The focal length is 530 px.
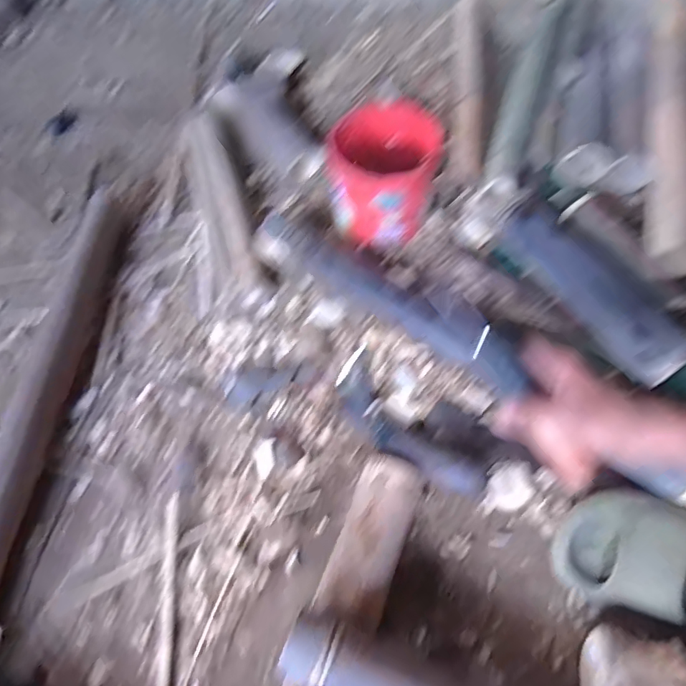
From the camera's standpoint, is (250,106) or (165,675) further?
(250,106)

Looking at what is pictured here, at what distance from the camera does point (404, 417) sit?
633 millimetres

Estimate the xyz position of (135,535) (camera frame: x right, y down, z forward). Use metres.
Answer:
(-0.237, 0.220, 0.603)

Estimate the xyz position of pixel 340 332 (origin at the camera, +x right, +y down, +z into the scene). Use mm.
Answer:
(-3, -13, 695)

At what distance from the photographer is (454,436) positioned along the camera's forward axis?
1.960 feet

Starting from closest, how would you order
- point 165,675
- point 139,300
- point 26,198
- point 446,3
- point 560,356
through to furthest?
point 560,356 → point 165,675 → point 139,300 → point 26,198 → point 446,3

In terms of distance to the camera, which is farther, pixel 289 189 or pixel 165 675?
pixel 289 189

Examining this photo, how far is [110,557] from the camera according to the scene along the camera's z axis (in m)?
0.60

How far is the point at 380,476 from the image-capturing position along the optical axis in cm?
56.3

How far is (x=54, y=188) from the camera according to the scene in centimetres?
87.8

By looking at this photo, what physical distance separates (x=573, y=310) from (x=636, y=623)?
0.35m

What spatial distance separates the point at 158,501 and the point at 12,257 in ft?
1.57

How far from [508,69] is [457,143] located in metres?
0.28

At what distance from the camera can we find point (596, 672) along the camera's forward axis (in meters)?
0.48

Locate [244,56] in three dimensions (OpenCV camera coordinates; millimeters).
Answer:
(-169, -493, 901)

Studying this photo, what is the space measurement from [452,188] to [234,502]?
1.726 ft

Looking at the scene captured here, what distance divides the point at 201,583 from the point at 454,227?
53.7 centimetres

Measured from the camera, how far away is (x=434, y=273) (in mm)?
702

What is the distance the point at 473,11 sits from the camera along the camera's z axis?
3.069 feet

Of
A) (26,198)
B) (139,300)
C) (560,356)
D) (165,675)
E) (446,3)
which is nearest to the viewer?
(560,356)

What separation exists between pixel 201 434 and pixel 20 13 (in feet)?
3.33

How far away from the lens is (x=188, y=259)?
0.78m

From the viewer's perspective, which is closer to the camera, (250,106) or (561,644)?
(561,644)
